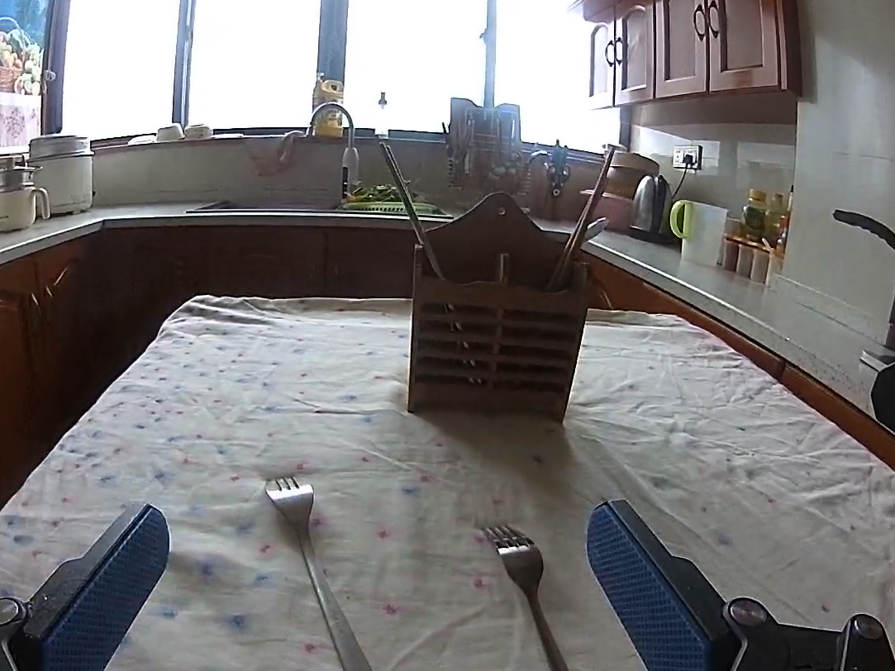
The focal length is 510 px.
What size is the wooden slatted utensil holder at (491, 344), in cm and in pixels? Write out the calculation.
True size ≈ 19.4 cm
Edge pixels: (493, 412), (507, 195)
Apparent size = sqrt((507 - 493)^2 + (412 - 195)^2) = 217 px
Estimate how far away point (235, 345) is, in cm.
56.0
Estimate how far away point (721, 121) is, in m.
1.271
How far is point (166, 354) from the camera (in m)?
0.528
